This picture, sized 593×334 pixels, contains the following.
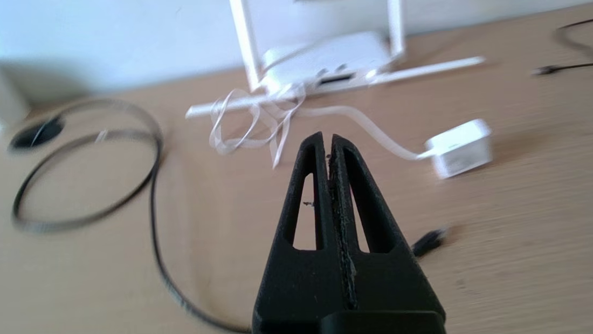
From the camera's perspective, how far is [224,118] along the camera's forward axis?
1.733 ft

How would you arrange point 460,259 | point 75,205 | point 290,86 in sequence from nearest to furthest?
1. point 460,259
2. point 75,205
3. point 290,86

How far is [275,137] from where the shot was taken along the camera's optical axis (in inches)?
18.89

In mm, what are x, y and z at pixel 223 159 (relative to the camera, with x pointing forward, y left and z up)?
(463, 97, 9)

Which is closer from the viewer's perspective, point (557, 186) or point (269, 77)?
point (557, 186)

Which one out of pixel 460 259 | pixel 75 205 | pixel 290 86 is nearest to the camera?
pixel 460 259

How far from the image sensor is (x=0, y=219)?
1.453 feet

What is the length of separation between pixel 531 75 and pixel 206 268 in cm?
52.8

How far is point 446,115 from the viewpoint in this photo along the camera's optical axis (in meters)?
0.473

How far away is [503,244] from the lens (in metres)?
0.334

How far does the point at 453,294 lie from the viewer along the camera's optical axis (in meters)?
0.307

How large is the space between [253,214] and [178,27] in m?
0.398

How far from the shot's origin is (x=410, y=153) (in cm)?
43.1

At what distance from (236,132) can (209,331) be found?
0.273 meters

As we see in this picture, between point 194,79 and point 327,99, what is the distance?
0.821ft

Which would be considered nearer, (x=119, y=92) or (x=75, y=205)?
(x=75, y=205)

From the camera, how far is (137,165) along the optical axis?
47.9cm

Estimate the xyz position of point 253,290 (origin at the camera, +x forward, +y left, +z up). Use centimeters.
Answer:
(33.3, 4.1, -11.7)

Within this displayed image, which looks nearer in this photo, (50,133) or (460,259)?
(460,259)

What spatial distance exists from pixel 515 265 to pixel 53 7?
2.411 feet

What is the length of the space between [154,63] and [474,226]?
590 millimetres

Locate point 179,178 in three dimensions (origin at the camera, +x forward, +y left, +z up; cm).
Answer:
(45.0, 15.1, -1.4)

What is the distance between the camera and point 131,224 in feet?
1.336
